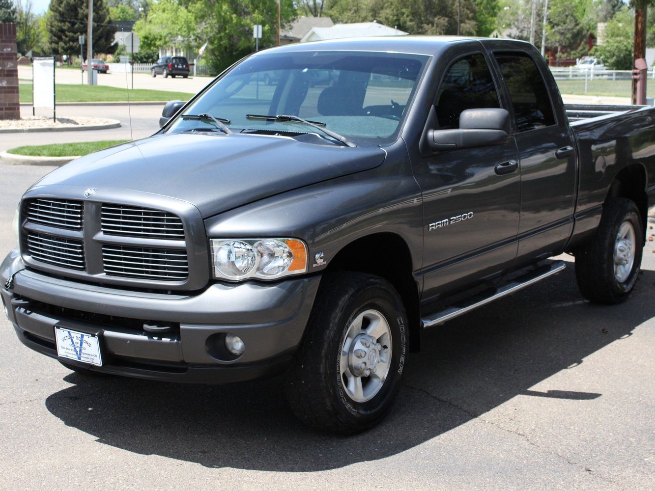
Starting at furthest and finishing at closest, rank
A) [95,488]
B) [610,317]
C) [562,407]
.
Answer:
[610,317] > [562,407] > [95,488]

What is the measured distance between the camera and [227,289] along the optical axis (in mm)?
3775

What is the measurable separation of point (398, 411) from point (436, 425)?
27 cm

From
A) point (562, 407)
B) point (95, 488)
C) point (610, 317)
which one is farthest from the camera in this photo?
point (610, 317)

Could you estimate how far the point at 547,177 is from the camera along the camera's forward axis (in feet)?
18.5

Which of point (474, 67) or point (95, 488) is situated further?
point (474, 67)

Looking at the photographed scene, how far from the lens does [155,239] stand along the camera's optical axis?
3.86 meters

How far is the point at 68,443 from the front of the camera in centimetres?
421

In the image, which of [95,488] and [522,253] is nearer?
[95,488]

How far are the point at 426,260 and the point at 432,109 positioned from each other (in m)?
0.86

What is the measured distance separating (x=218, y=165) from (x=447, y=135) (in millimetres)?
1290

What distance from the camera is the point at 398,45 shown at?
5.19 metres

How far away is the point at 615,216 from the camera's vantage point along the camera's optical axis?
257 inches

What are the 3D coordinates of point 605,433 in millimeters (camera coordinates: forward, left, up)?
(4401, -1424, -964)

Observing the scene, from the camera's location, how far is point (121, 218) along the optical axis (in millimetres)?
3937

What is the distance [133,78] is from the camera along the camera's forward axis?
62779 millimetres

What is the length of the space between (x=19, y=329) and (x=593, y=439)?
2979 millimetres

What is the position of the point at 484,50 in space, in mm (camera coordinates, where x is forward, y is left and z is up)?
(5438, -997, 1239)

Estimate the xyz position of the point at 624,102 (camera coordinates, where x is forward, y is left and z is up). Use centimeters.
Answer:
(3166, -1095, 527)

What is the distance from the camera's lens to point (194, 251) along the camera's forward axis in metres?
3.77

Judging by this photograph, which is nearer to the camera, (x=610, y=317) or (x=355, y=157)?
(x=355, y=157)

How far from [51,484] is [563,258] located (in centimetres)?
609

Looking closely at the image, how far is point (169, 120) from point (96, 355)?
216 cm
